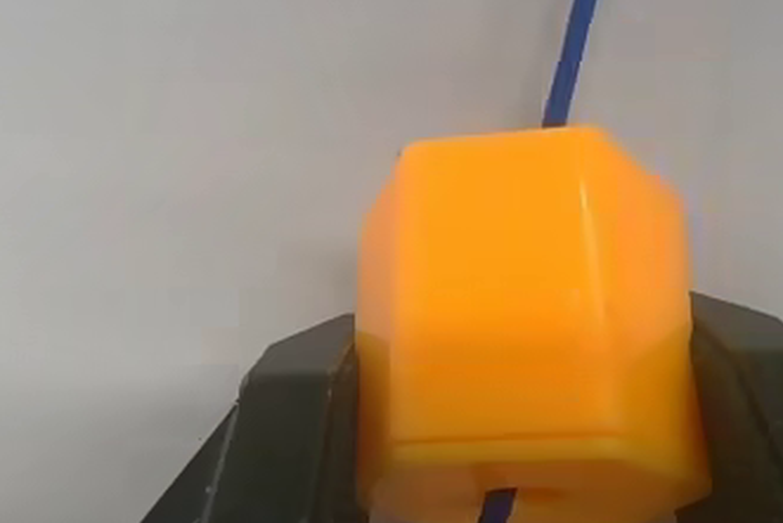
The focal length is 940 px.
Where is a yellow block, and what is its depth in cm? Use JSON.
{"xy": [528, 308], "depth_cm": 7.7}
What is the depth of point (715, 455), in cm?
7.7
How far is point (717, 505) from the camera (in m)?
0.08
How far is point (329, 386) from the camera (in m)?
0.07
